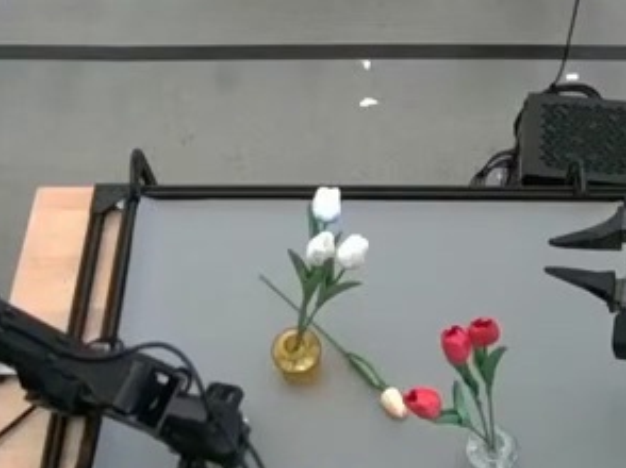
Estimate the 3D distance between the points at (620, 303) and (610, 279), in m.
0.028
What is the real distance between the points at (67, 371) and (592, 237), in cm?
57.1
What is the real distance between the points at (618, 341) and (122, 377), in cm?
53.0
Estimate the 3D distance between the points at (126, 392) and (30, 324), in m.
0.126
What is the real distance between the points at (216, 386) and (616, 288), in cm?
56.5
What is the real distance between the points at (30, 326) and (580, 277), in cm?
57.0
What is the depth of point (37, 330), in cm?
72.3
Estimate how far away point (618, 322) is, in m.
0.619
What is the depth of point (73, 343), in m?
0.745
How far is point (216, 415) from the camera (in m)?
0.791
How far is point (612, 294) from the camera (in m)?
0.644
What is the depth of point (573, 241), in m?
0.679
